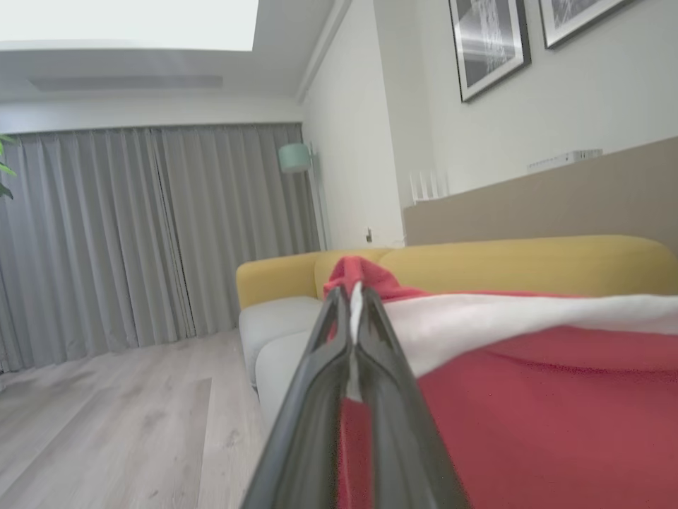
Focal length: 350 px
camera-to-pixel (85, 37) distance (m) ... 2.43
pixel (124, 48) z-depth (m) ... 2.60
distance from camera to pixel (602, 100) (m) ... 1.14
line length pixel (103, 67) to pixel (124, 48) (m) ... 0.41
